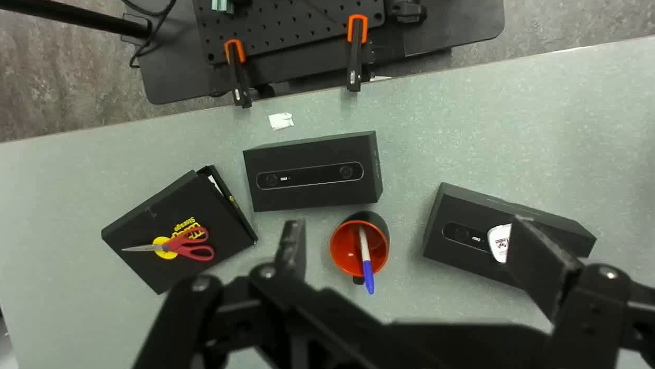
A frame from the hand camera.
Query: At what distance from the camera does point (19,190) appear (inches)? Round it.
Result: 33
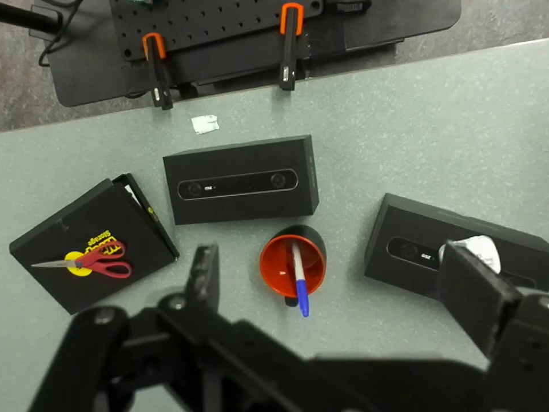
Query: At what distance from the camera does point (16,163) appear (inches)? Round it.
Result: 28
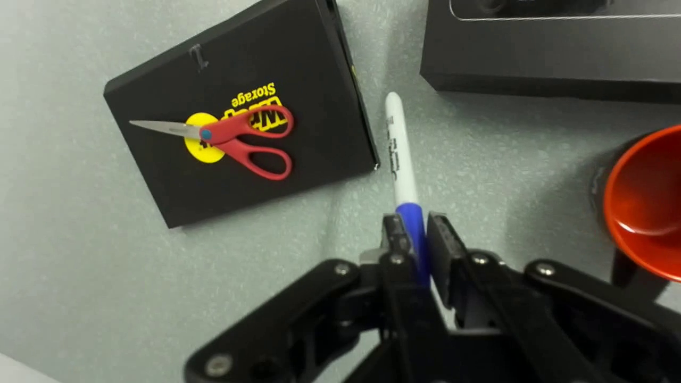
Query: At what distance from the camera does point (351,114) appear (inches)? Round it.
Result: 13
